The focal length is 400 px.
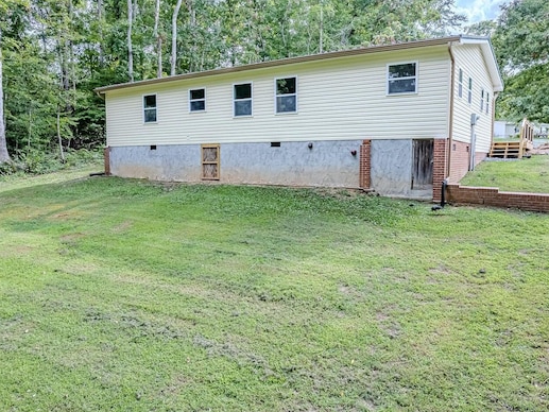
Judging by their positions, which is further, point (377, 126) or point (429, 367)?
point (377, 126)

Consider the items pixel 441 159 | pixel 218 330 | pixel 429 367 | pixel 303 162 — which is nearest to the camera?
pixel 429 367

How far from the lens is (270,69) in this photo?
1181 centimetres

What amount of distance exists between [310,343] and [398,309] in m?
1.16

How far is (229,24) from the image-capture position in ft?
90.2

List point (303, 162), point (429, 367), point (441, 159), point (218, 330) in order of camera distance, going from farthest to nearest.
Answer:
1. point (303, 162)
2. point (441, 159)
3. point (218, 330)
4. point (429, 367)

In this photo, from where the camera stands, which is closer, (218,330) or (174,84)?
(218,330)

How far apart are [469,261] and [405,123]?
208 inches

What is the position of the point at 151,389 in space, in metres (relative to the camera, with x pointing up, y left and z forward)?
(-1.40, 0.94, 3.13)

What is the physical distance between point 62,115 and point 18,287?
17.7 m

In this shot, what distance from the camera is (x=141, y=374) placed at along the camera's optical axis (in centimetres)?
331

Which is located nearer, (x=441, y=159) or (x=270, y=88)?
(x=441, y=159)

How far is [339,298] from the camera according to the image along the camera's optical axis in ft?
15.1

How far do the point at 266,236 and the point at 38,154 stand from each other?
15.4 m

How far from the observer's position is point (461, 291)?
4637mm

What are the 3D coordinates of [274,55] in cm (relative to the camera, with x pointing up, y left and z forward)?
(1001, -2, 2685)

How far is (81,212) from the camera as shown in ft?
31.9

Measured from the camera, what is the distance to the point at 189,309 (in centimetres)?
445

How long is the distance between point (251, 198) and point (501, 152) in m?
10.8

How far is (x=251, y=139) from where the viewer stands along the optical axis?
12497mm

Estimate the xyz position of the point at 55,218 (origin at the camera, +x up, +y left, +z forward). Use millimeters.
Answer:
(-275, 4918, 9271)

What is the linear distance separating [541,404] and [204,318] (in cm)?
301

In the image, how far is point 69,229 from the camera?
8130 millimetres
